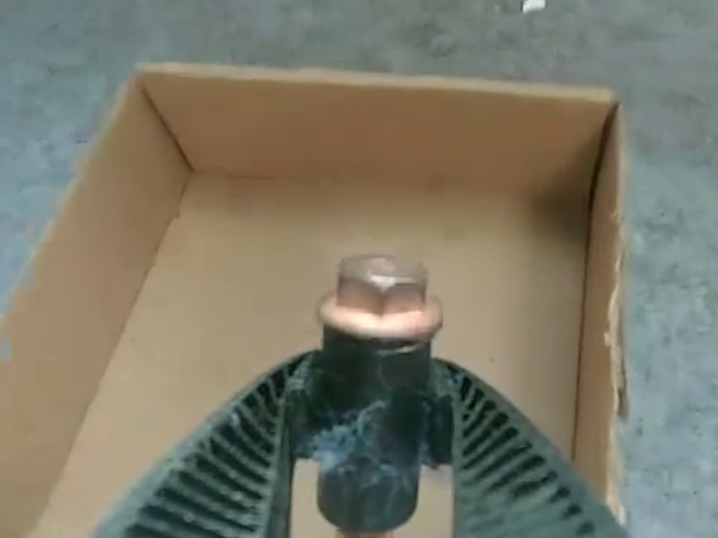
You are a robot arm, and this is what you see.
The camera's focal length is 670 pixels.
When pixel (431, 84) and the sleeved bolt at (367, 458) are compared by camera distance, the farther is pixel (431, 84).
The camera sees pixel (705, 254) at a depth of 8.3 in.
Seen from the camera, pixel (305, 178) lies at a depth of 9.8 in.
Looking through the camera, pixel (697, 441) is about 7.2 in away.
